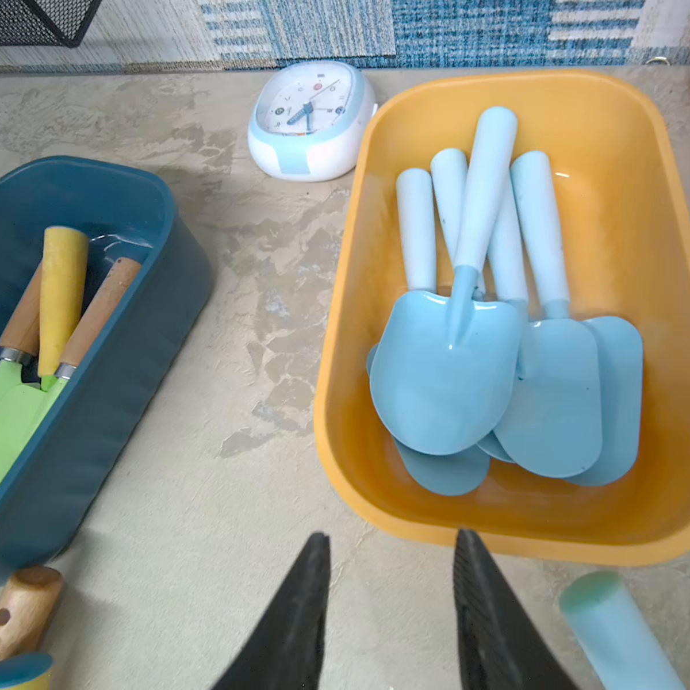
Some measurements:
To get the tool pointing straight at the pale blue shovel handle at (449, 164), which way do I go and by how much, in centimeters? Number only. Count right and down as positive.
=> (3.7, -7.1)
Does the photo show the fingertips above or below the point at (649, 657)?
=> above
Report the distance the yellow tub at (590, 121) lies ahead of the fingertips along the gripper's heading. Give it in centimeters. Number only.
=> 21.1
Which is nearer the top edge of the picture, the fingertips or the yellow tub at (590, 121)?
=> the yellow tub at (590, 121)
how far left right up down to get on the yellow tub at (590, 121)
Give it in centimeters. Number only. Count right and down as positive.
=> (12.2, -9.5)
